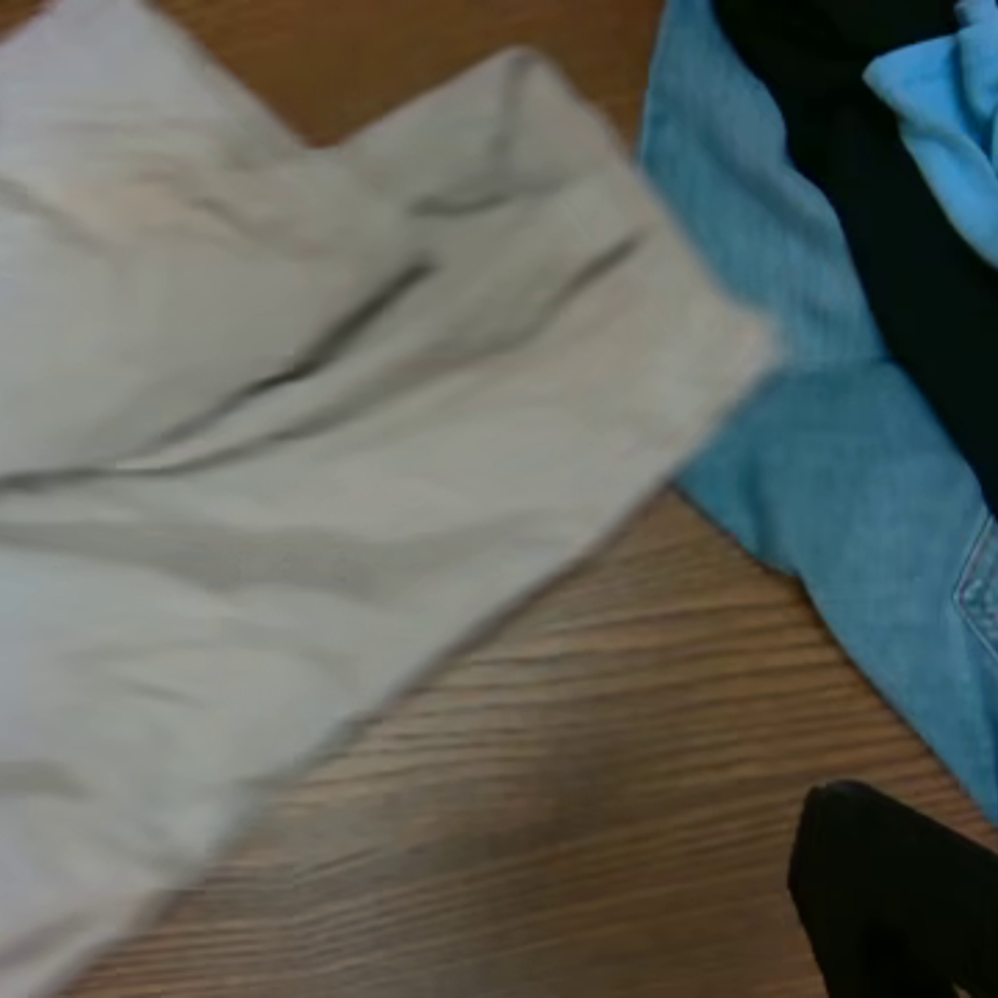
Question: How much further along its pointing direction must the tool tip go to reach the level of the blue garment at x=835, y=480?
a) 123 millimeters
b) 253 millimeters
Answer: b)

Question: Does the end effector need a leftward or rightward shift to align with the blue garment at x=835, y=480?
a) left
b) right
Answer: b)

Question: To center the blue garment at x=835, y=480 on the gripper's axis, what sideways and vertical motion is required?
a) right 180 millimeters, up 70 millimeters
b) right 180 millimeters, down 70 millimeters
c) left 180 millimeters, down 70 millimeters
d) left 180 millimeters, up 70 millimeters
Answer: b)

